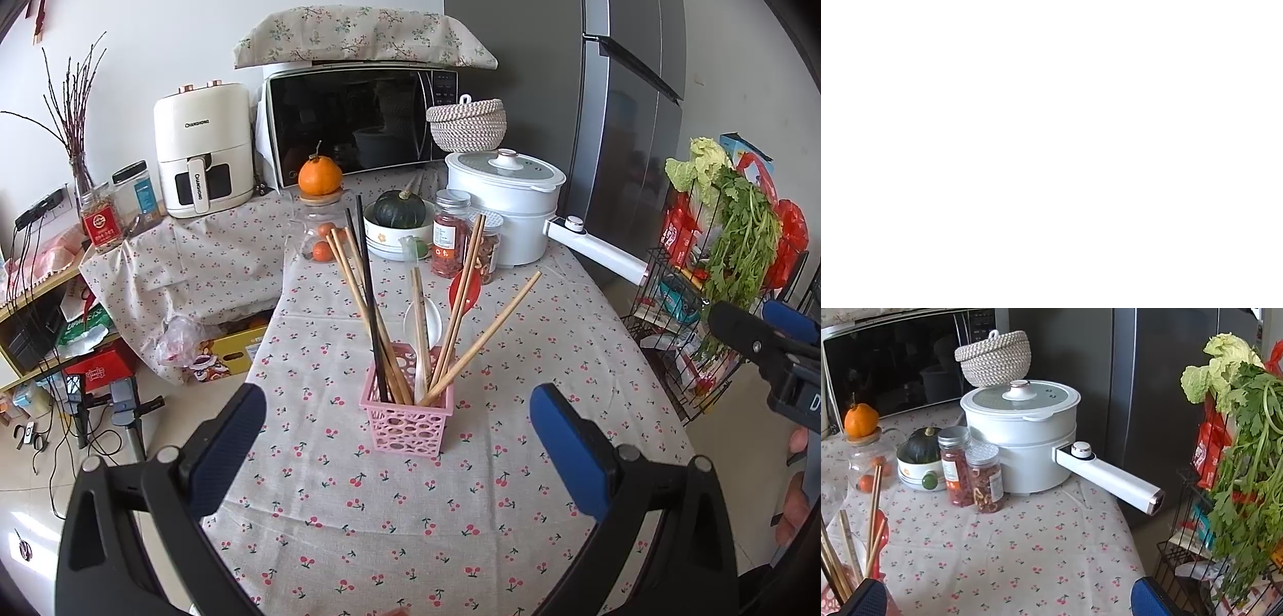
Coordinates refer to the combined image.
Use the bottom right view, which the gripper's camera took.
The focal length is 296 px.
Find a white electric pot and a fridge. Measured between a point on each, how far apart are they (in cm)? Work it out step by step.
White electric pot: at (1022, 442), depth ≈ 50.6 cm
Fridge: at (1176, 327), depth ≈ 55.5 cm
Difference in the image plane ≈ 50.3 cm
Depth difference = 55.5 − 50.6 = 4.9 cm
Total distance = √(difference in the image plane² + depth difference²) = √(50.3² + 4.9²) = 50.5 cm
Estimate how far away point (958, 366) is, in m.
0.714
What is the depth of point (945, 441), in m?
0.499
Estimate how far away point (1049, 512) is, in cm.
54.5
